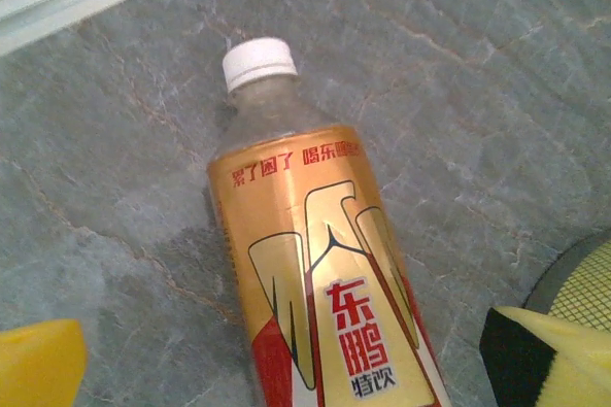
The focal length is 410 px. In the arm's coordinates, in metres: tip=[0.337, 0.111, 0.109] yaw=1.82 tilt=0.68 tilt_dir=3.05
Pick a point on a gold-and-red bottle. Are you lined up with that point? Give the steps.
Gold-and-red bottle: pixel (333, 292)
Where the gripper would land if lowered straight down: (247, 305)
Offset right in the picture ≈ 0.027 m
Offset up in the picture ≈ 0.004 m
Picture right, in the arm's axes = (cos(yaw), sin(yaw)) = (cos(1.82), sin(1.82)) = (-0.247, 0.969)
Picture up, in the arm's axes = (-sin(yaw), cos(yaw)) = (-0.969, -0.247)
Move = offset right × picture right + offset up × picture up = 0.027 × (-0.247, 0.969) + 0.004 × (-0.969, -0.247) = (-0.011, 0.025) m
New position = tip + move = (0.337, 0.111) + (-0.011, 0.025) = (0.326, 0.136) m
Distance to move = √((-0.011)² + 0.025²) = 0.027 m
Lined up (within 0.02 m)? 0.027 ≥ 0.02, so no
